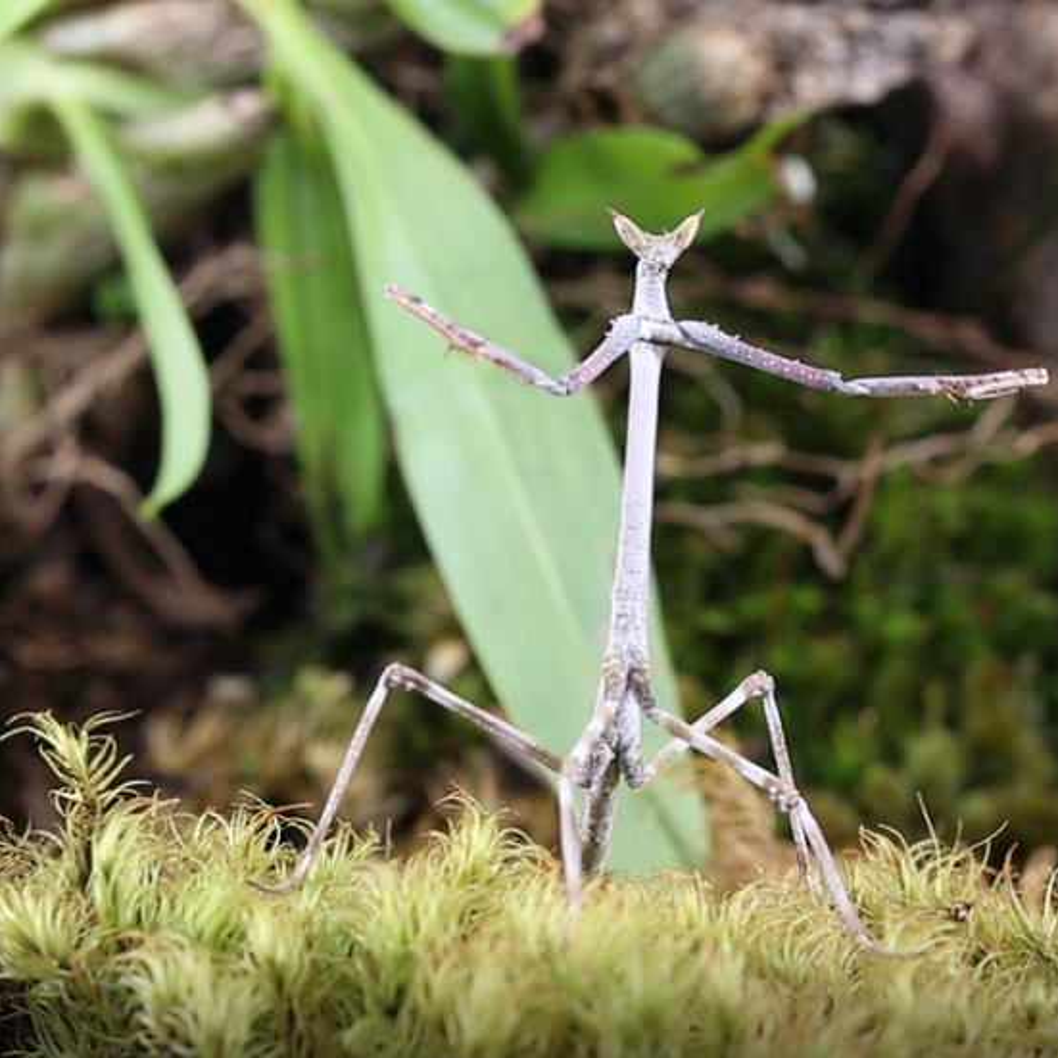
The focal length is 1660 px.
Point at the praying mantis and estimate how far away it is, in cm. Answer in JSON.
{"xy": [626, 619], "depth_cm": 15.1}
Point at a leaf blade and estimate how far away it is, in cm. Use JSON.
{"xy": [152, 308], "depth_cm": 22.3}
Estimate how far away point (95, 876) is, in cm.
14.0
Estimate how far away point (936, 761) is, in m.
0.240
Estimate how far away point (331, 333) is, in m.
0.258
